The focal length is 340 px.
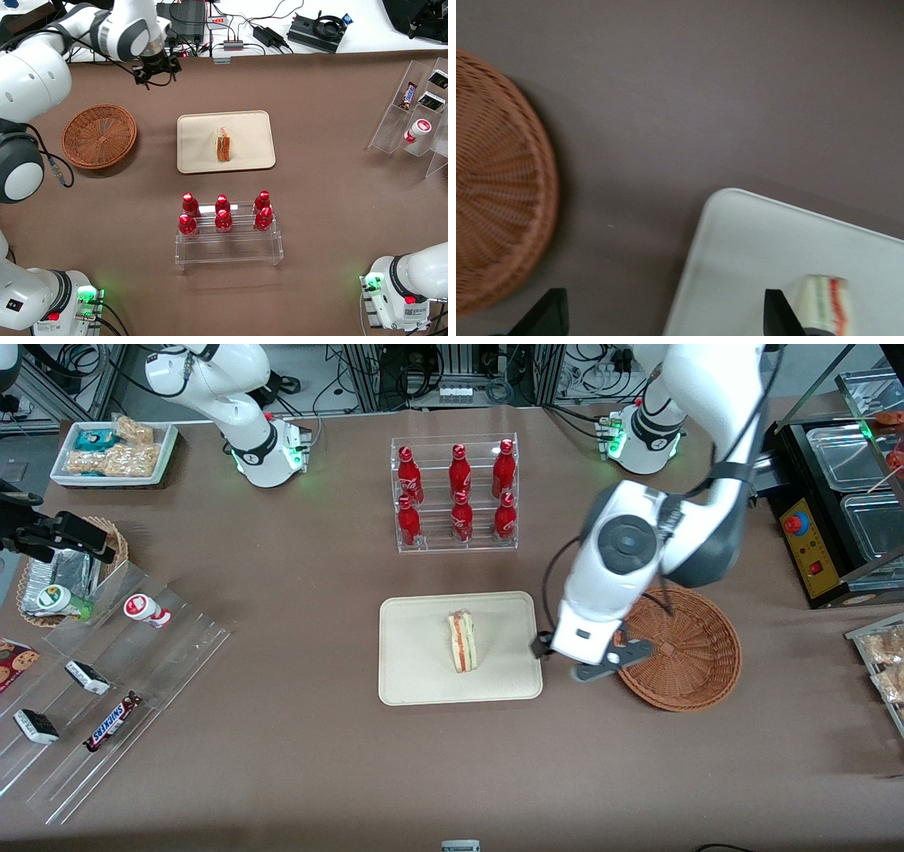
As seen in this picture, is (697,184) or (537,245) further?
(697,184)

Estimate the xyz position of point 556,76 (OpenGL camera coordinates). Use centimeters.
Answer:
(-14.3, 10.6, -39.8)

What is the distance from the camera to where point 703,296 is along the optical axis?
40.6 cm

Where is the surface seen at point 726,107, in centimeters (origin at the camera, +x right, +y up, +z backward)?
(5.5, 7.0, -39.6)

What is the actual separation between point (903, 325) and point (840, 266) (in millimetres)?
114

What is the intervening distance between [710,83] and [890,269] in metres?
0.318

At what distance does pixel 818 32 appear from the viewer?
1.271 feet

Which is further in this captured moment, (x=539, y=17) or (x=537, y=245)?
(x=539, y=17)

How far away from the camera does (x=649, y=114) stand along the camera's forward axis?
398 mm

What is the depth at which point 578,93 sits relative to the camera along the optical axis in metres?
0.398

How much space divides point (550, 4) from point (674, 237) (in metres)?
0.305

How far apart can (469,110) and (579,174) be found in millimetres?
139

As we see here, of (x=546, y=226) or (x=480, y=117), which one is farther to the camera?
(x=480, y=117)

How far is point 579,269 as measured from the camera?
0.409 m

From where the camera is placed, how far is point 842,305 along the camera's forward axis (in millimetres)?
372

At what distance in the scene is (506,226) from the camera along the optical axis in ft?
1.295

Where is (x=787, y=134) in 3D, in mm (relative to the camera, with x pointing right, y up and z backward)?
(129, 39, -395)

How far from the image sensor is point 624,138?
0.400m

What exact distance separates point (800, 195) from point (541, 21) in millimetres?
365

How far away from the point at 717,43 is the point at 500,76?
23.4 centimetres

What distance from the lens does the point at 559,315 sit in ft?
0.457
